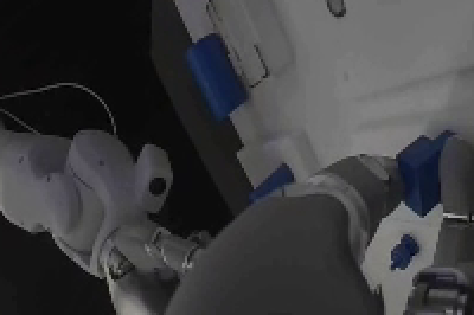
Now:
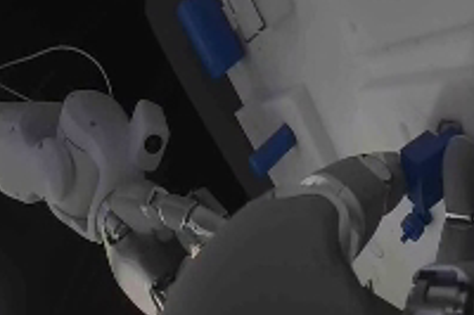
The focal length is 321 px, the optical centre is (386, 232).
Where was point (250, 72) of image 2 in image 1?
[252, 115]
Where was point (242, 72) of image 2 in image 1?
[245, 115]
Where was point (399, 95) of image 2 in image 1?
[386, 137]
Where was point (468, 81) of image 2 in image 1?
[443, 123]
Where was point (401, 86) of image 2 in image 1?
[388, 129]
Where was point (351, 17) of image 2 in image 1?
[345, 69]
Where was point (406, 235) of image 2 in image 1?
[395, 264]
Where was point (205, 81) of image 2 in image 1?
[207, 123]
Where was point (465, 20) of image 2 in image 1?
[439, 71]
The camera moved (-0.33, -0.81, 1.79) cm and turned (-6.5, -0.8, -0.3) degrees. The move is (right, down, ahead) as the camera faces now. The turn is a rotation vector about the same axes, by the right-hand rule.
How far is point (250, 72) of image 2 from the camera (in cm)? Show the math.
Same point in image 1: (252, 115)
Lens distortion: too large to triangulate
Estimated depth ≈ 24.9 cm
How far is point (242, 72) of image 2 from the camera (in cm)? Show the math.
Same point in image 1: (245, 115)
Lens distortion: too large to triangulate
Estimated depth ≈ 25.9 cm
